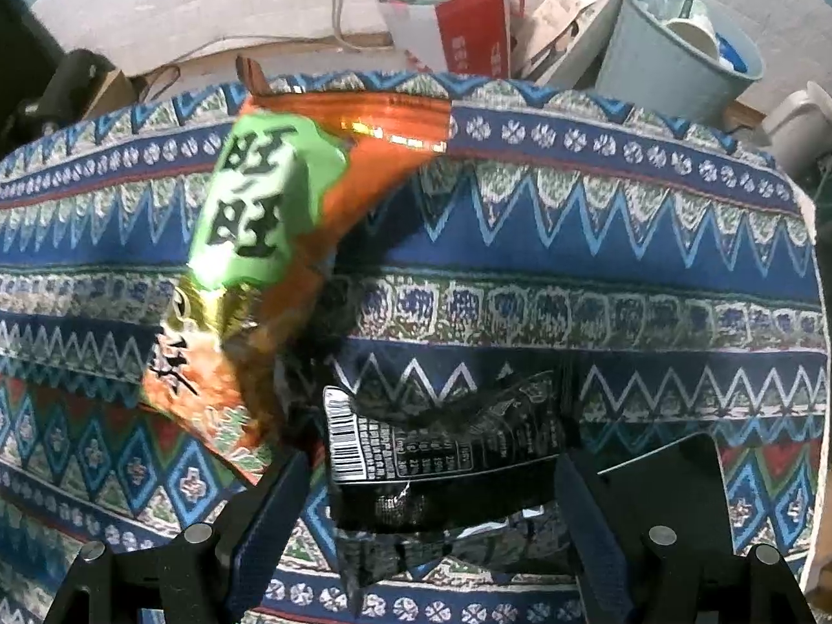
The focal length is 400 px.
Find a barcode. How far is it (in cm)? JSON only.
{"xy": [343, 434], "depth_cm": 11.4}
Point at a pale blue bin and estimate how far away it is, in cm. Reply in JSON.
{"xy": [651, 69], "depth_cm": 38.8}
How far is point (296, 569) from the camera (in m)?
0.149
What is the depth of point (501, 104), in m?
0.150
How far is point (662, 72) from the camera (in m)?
0.378
